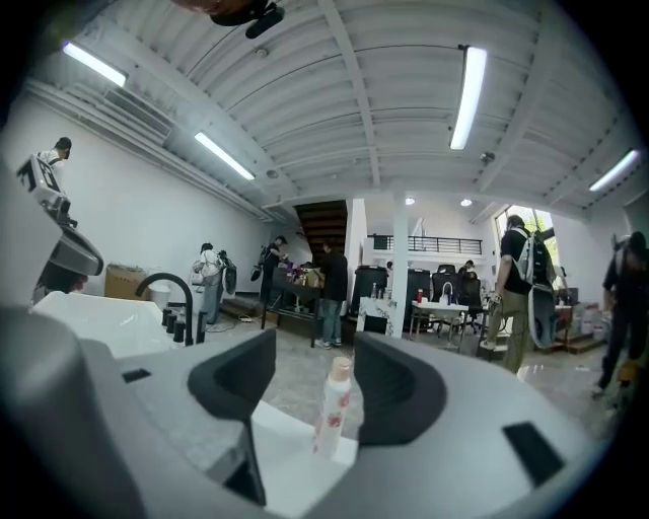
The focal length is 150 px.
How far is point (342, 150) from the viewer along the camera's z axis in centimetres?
182.5

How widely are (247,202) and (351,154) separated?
8.219 feet

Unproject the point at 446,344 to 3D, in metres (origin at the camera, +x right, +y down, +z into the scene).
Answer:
(1.723, 1.188, 1.601)

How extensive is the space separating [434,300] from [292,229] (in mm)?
4323

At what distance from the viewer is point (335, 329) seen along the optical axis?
216.1cm

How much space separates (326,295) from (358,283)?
31.02 inches

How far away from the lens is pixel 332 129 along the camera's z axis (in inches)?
66.87

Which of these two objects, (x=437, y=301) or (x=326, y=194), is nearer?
(x=437, y=301)

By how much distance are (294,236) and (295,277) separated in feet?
7.85

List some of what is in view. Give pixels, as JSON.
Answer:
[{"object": "bottle", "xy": [332, 405]}]

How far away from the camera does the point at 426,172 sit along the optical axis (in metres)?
2.14

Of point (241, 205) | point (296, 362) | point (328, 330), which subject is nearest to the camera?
point (296, 362)

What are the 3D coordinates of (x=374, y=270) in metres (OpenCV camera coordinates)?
(0.906, 0.205, 2.538)

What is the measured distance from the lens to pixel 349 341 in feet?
7.34

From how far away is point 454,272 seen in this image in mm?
2175

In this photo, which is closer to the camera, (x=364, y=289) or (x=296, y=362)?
(x=296, y=362)

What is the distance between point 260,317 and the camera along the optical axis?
301.0 cm

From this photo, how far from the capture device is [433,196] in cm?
232.6
